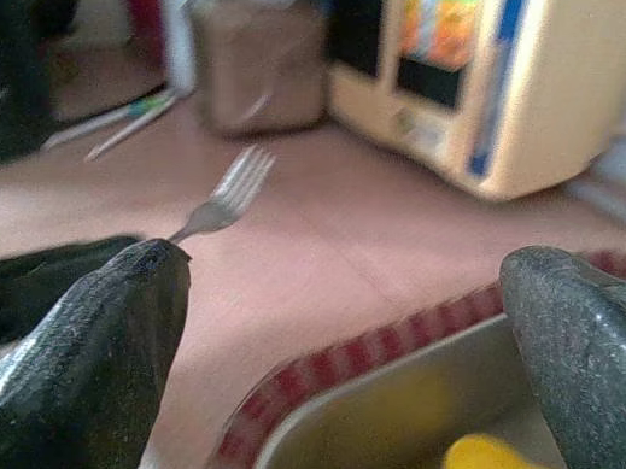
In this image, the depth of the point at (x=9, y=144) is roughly 0.392 m.
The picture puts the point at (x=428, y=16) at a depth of 0.326 m.
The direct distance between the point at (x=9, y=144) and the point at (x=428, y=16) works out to 0.342 m.
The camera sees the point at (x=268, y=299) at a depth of 0.268 m.
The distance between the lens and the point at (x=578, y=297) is 0.073 m.
